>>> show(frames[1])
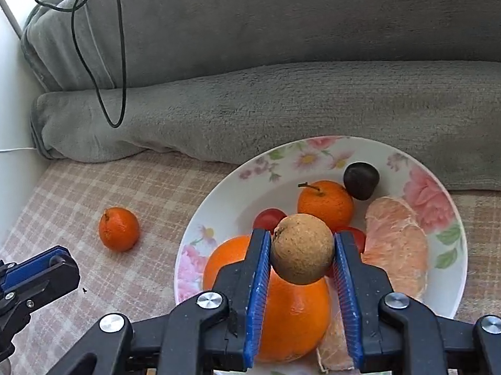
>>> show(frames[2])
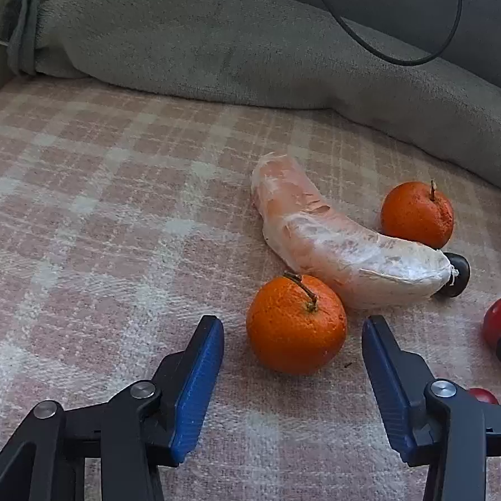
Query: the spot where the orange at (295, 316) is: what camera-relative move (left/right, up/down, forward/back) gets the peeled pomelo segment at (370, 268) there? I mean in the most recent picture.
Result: left by 0.029m; down by 0.014m; back by 0.019m
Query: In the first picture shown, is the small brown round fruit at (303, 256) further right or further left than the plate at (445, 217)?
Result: left
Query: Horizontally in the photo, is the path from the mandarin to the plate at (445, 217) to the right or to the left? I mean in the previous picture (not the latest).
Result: right
